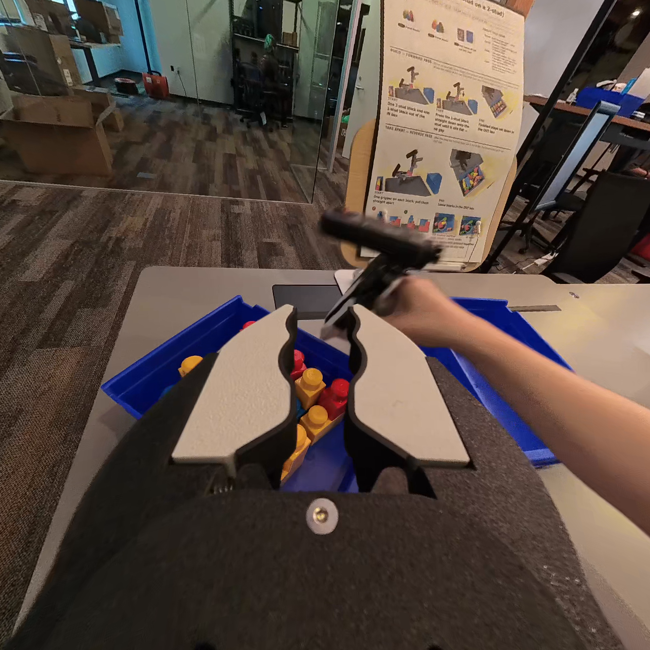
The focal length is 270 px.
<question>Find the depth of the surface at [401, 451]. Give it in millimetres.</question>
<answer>about 65 mm</answer>
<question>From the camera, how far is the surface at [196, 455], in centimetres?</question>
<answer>about 6.3 cm</answer>
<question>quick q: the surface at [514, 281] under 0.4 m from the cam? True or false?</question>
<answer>false</answer>
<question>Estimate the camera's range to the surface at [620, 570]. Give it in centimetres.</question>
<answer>about 35.1 cm</answer>
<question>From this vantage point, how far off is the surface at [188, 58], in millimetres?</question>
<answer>about 4976 mm</answer>
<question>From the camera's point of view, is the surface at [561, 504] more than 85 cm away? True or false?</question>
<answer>false</answer>
